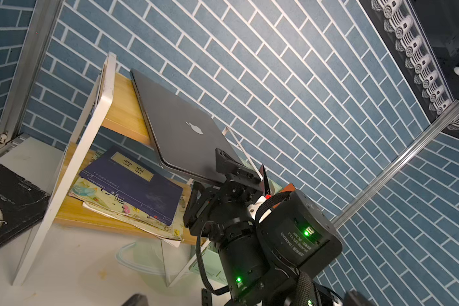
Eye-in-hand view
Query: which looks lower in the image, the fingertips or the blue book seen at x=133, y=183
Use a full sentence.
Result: The fingertips are lower in the image.
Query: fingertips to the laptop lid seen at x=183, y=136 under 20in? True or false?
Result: true
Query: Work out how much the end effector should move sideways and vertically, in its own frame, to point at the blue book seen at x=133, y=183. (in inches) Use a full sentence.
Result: It's 9.1in to the left and 5.3in down in the gripper's frame.
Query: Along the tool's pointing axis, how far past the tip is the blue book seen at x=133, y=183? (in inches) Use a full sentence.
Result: Ignoring sideways offset, the blue book seen at x=133, y=183 is ahead of the fingertips along the approach axis by 13.0in.
